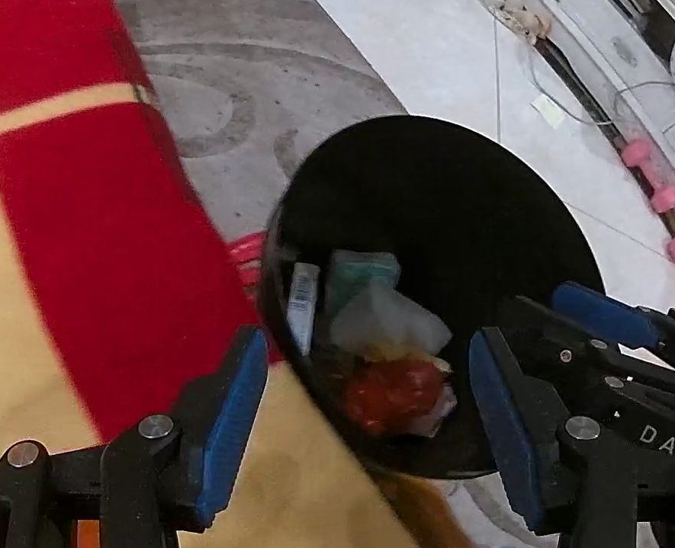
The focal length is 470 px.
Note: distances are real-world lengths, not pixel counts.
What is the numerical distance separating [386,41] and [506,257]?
0.910 metres

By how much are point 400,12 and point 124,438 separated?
1.297m

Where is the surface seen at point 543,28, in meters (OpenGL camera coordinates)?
(0.676, 0.801, -1.290)

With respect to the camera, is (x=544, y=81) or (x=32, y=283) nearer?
(x=32, y=283)

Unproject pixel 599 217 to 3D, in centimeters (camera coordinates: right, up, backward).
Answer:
(67.2, 13.4, -107.3)

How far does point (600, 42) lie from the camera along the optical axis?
3.857ft

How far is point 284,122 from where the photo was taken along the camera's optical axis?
834 mm

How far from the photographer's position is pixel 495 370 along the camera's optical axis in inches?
3.89

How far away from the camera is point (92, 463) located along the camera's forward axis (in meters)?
0.075

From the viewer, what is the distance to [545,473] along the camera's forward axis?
70 millimetres

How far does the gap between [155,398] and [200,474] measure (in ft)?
0.275

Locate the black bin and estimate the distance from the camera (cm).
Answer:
(435, 185), 31.3 cm

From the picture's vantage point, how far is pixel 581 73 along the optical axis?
50.02 inches

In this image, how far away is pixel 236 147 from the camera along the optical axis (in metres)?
0.777

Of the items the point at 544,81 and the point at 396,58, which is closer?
the point at 396,58

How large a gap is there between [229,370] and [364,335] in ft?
0.870

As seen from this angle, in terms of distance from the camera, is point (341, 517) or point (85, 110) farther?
point (85, 110)

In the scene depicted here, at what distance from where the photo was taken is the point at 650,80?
1.095 meters
